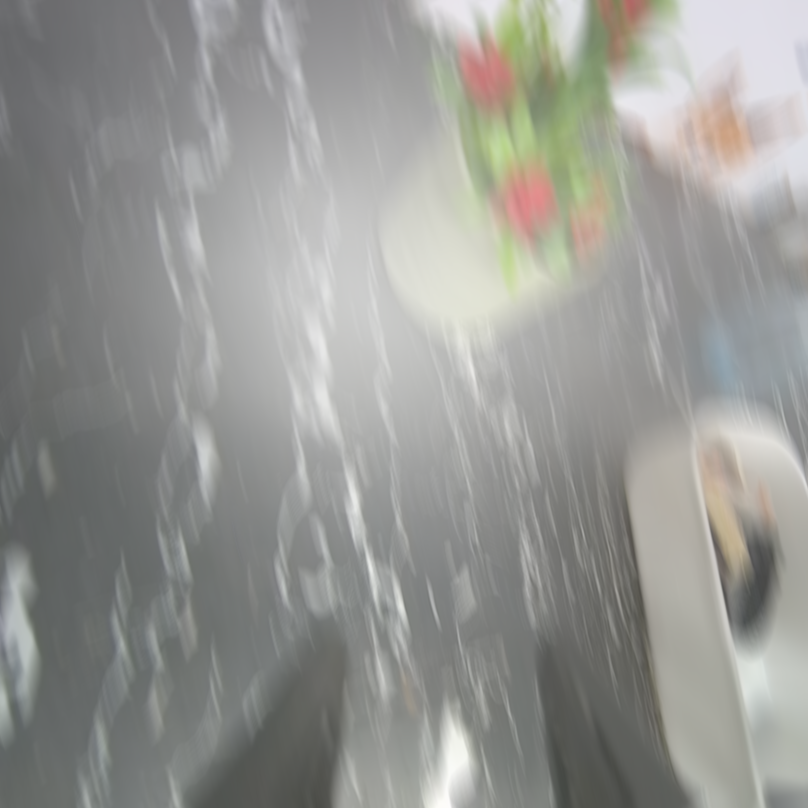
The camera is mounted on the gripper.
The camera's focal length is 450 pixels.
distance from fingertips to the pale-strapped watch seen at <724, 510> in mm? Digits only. 279
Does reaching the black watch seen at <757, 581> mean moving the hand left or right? right
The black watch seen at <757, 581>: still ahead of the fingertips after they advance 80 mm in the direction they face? yes
